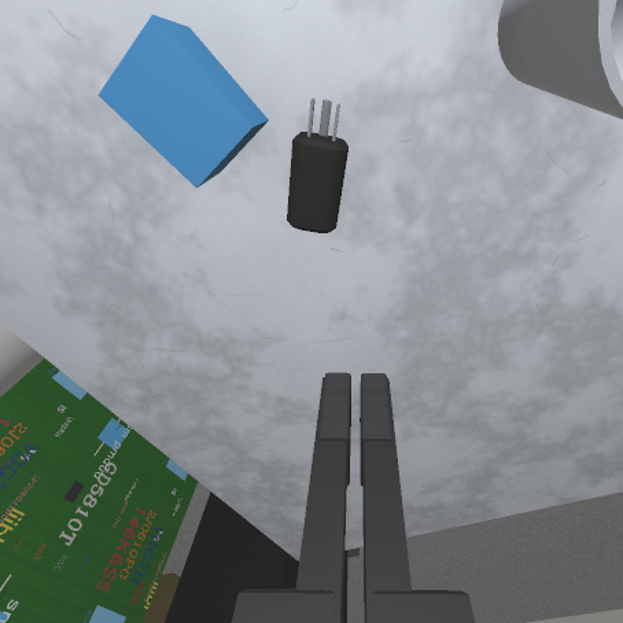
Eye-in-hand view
Along the approach vector, what's the offset from the TCP to the block? Answer in a sentence. To be level with the block, the gripper must still advance 90 millimetres.
Along the approach axis only, how far from the fingertips to the charger? Answer in a sentence. The charger lies ahead of the gripper tips, along the gripper axis, by 97 millimetres.
How far forward is point (600, 7), measured from the fingertips along where the gripper points? Answer in a sentence. Moving straight along its axis, the tool tip reaches the level of point (600, 7) after 21 millimetres.
How deep is point (161, 356) relative to the fingertips, in the gripper's pointing direction? Answer in a sentence. Ignoring sideways offset, point (161, 356) is ahead of the fingertips along the gripper's axis by 131 millimetres.
right of the claw: point (459, 124)? Yes.
Give me the side offset to the block, measured from the fingertips. Answer in a sentence. Centering the tool tip on the block calls for a sideways translation of 78 millimetres to the left.
